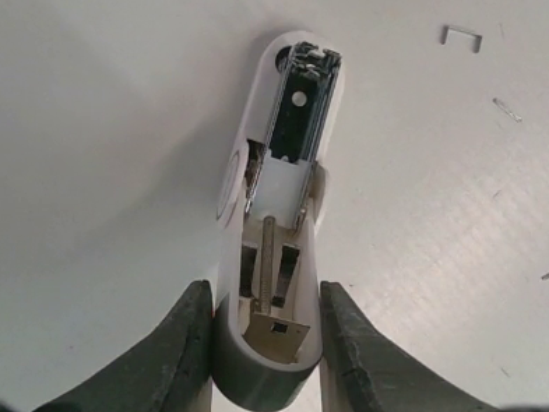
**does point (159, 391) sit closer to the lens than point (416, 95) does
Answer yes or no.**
Yes.

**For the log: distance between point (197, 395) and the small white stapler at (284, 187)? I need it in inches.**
3.0 inches

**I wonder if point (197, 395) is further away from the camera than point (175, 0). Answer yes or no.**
No.

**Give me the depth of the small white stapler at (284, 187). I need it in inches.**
It's roughly 6.7 inches from the lens.

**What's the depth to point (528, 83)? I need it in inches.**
8.2 inches from the camera.

